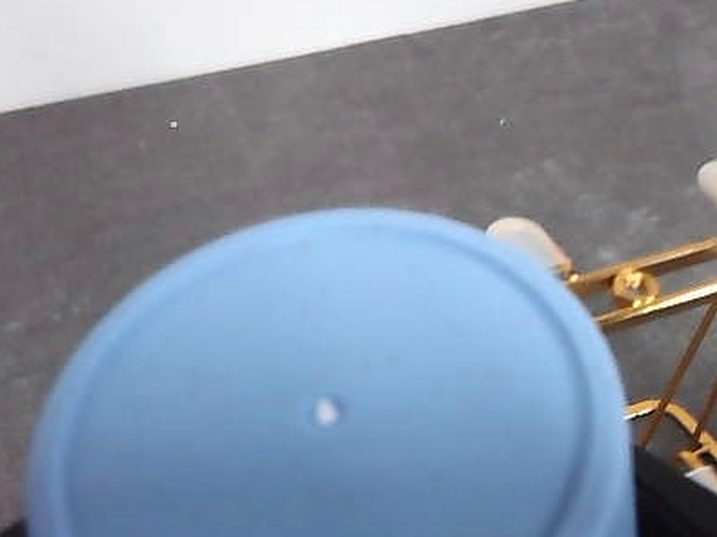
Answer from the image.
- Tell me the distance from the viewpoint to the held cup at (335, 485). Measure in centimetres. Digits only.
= 7.8
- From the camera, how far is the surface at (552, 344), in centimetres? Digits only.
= 8.5
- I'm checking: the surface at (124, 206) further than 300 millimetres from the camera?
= yep
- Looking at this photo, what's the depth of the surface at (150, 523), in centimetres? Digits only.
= 7.8
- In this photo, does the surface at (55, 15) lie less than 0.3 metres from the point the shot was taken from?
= nope
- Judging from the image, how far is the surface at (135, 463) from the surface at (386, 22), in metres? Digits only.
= 0.565
